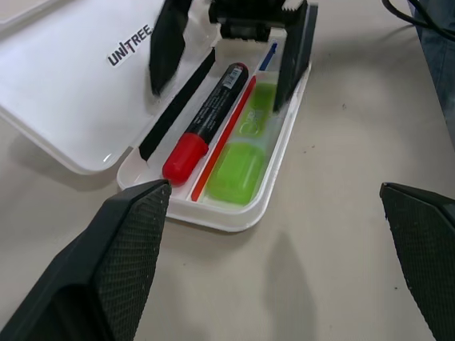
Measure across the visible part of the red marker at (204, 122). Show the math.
Physical span ≈ 1.8 cm
Edge pixels: (195, 116), (217, 131)
Span in pixels = sqrt((217 - 195)^2 + (131 - 116)^2) = 27 px
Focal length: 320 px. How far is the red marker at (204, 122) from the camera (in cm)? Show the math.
Distance = focal length * physical span / span in pixels = 320 * 1.8 / 27 = 21.3 cm
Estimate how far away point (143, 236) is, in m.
0.078
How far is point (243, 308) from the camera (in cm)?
14.7
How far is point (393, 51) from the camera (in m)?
0.278
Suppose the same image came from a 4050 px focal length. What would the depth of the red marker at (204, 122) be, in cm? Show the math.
Distance = focal length * physical span / span in pixels = 4050 * 1.8 / 27 = 270.0 cm
